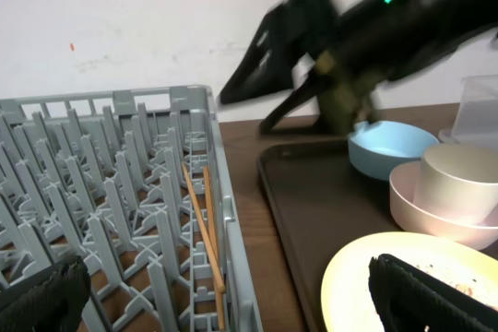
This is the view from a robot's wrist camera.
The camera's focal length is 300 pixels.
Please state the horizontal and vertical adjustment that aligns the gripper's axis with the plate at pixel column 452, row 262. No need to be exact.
Right by 8 inches, down by 5 inches.
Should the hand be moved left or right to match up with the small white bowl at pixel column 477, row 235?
Right.
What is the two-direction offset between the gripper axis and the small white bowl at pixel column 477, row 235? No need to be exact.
Right by 9 inches, down by 4 inches.
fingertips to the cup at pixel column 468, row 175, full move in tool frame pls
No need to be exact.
Right by 9 inches, down by 2 inches, forward by 7 inches.
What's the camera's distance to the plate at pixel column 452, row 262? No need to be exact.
Roughly 11 inches.
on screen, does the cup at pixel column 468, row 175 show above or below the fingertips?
Above.
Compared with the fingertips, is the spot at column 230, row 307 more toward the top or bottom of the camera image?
Bottom.
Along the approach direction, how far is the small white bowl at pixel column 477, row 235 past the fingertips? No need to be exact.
Roughly 6 inches.
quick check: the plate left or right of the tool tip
Right.
